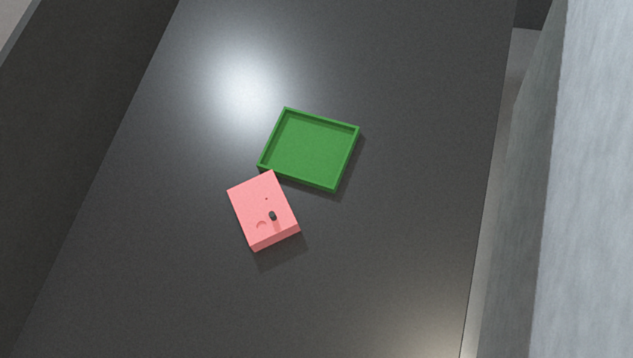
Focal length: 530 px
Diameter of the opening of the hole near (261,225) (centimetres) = 1.9
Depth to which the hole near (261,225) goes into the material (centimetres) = 0.4
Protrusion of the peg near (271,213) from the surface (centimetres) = 2.0
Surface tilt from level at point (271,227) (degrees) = 0
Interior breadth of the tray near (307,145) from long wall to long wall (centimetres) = 12.8
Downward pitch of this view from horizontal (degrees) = 64
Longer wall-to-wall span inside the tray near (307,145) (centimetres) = 15.0
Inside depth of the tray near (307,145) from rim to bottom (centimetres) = 1.5
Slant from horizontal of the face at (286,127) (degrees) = 0
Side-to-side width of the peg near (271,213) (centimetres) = 1.2
